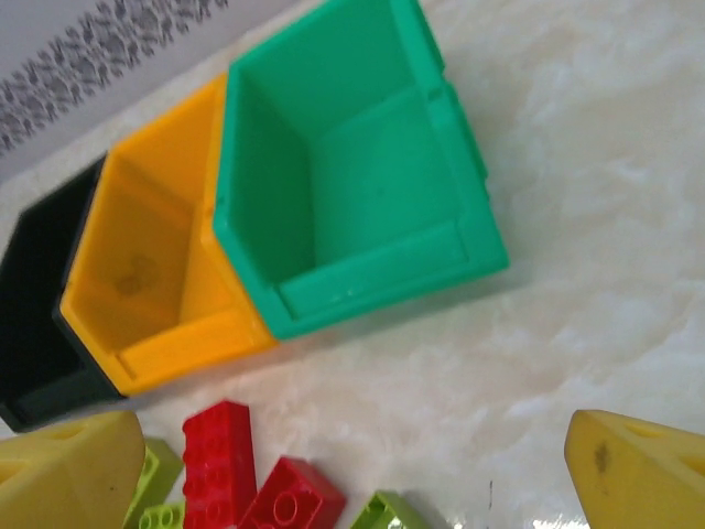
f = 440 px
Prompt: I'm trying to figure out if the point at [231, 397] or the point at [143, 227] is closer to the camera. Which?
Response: the point at [231, 397]

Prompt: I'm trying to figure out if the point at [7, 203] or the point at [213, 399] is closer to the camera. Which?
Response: the point at [213, 399]

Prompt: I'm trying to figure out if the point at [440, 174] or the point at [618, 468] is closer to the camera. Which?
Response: the point at [618, 468]

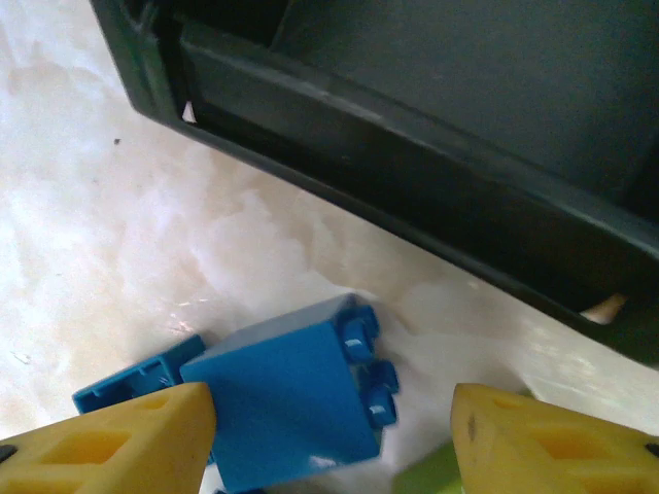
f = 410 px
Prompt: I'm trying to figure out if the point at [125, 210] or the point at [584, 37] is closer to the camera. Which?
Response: the point at [584, 37]

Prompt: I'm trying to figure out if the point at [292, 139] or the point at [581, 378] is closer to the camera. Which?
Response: the point at [292, 139]

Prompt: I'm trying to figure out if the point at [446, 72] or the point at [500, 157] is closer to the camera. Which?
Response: the point at [500, 157]

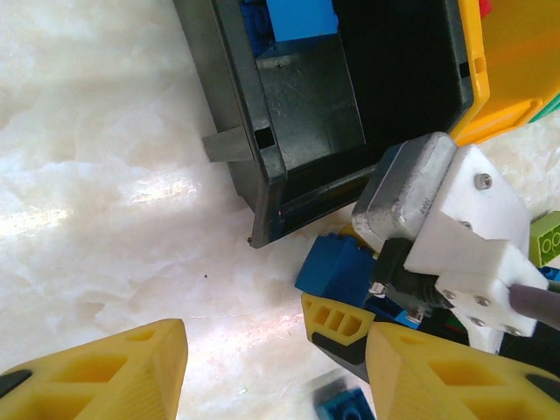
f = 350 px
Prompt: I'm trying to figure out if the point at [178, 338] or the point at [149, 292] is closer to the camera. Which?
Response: the point at [178, 338]

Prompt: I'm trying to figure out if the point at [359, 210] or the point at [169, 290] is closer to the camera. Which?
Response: the point at [359, 210]

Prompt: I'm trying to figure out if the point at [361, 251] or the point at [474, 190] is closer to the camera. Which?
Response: the point at [474, 190]

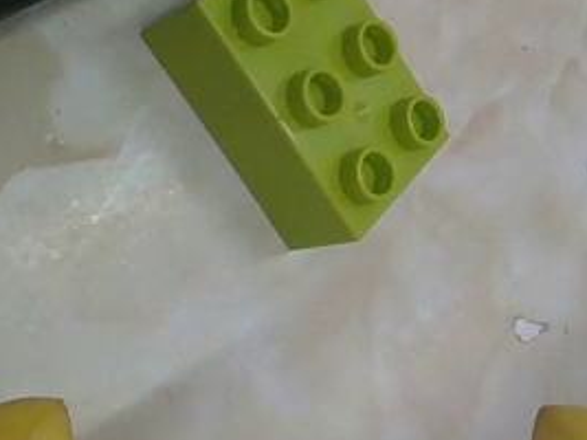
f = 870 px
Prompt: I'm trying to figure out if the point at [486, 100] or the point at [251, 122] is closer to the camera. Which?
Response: the point at [251, 122]

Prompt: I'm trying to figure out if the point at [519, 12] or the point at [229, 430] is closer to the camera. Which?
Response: the point at [229, 430]

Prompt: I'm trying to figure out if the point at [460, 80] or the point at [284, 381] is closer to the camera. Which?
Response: the point at [284, 381]

